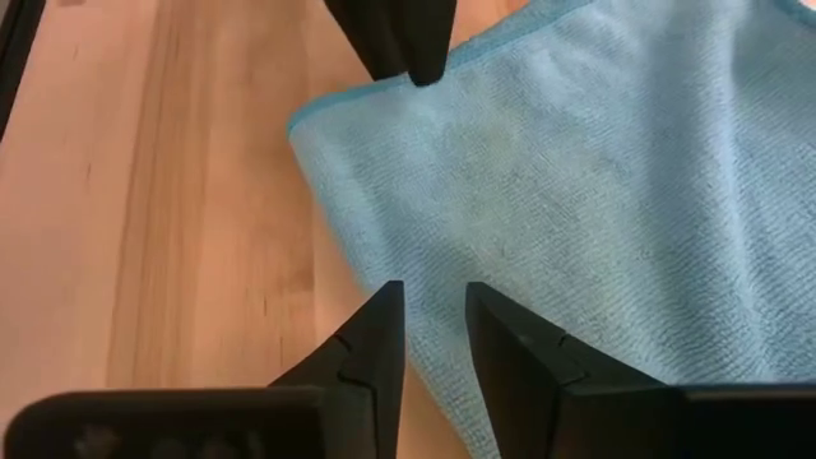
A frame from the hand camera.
Query: can u tell if the light blue towel @ (588, 177) is left or right of gripper
Result: right
Query: How far must the end effector move forward until its tips are level with the light blue towel @ (588, 177)?
Result: approx. 4.7 centimeters
Query: In the gripper's frame of reference, is the light blue towel @ (588, 177) up or down from the jaws' axis, and how much?
Result: 2.1 centimeters up
